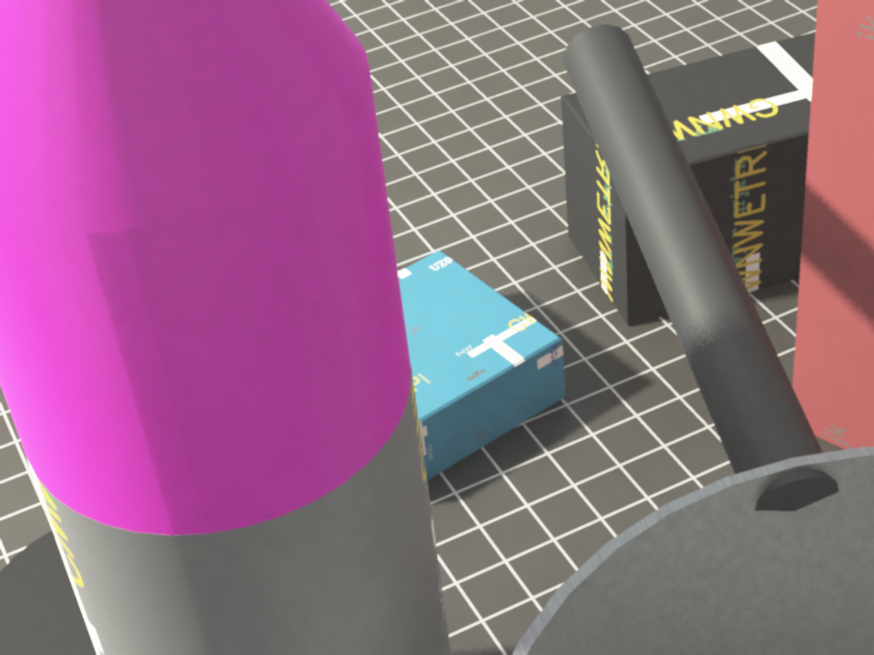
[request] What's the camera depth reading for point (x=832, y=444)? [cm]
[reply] 54.8 centimeters
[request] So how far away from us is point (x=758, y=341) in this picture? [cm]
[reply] 41.0 centimeters
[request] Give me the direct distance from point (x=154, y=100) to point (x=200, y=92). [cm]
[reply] 0.8 centimeters
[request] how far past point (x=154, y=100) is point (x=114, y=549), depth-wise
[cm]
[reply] 6.2 centimeters
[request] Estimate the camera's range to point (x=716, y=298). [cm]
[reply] 41.8 centimeters
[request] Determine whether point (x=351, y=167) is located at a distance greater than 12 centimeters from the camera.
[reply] Yes
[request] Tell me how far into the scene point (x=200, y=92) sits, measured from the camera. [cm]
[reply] 27.8 centimeters
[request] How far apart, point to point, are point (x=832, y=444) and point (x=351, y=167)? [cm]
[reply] 29.6 centimeters
